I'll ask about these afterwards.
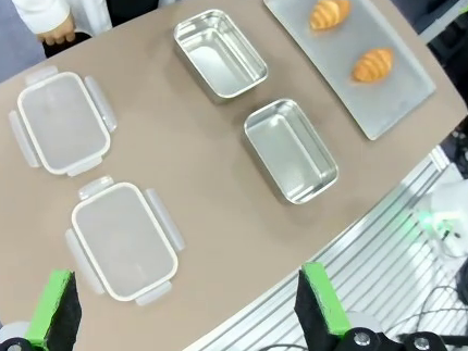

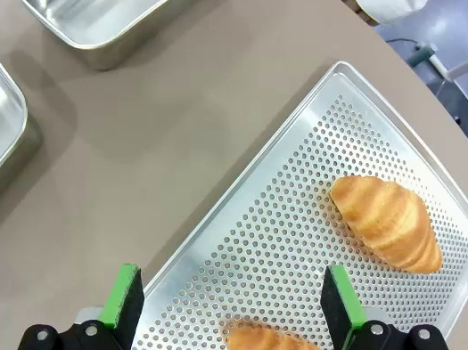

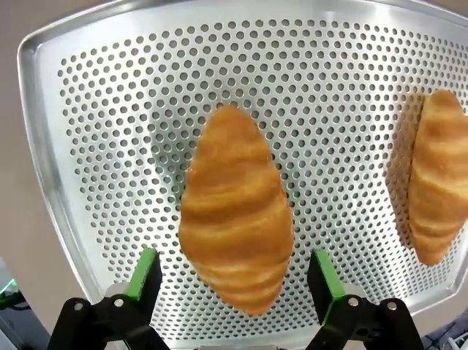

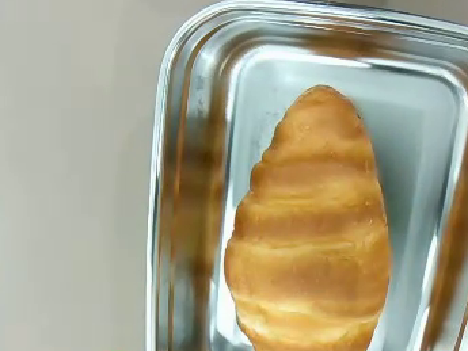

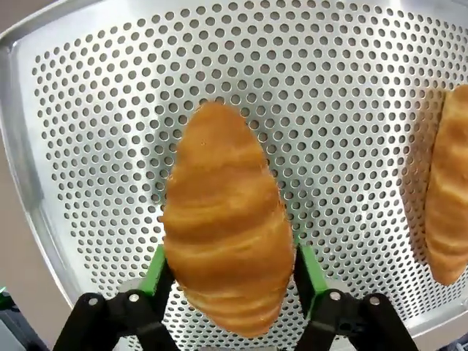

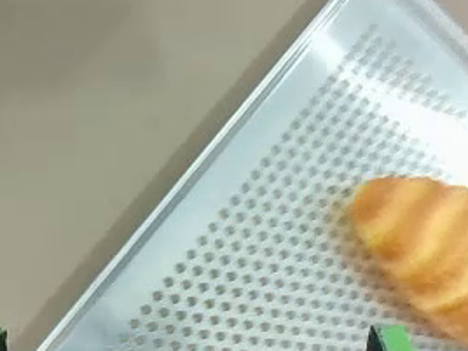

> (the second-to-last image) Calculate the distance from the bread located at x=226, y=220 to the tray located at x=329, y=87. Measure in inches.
3.4 in
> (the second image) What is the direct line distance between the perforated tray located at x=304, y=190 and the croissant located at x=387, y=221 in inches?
Roughly 3.1 in.
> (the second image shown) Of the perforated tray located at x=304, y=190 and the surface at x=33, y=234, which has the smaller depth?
Going with the surface at x=33, y=234.
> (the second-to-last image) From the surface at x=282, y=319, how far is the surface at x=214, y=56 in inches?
I'd say 7.3 in.
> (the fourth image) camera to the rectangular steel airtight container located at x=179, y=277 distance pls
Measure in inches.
It's roughly 7.9 in from the lens.
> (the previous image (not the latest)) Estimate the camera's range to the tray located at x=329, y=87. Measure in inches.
5.0 in from the camera.
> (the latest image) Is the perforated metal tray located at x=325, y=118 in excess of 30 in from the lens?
No.
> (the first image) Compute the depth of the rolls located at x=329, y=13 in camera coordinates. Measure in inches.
Roughly 33.7 in from the viewpoint.
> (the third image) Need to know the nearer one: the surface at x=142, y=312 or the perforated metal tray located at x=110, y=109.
Looks like the surface at x=142, y=312.
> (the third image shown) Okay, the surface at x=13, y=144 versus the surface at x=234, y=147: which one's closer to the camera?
I'd say the surface at x=234, y=147.
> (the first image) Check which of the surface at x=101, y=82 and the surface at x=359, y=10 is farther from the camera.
That's the surface at x=359, y=10.
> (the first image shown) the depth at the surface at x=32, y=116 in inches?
It's roughly 25.7 in from the lens.
